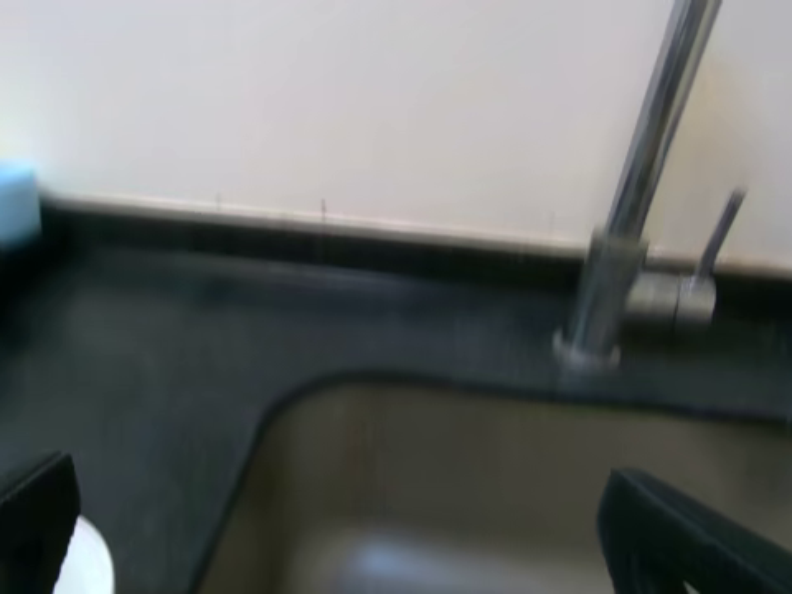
Query: Lateral offset direction of the faucet located at [641, 182] relative to the TCP: left or right?
Result: right
Query: Teleop check — nudging the hand 0.6 m forward, would it still be short of the faucet located at [641, 182]?
Result: no
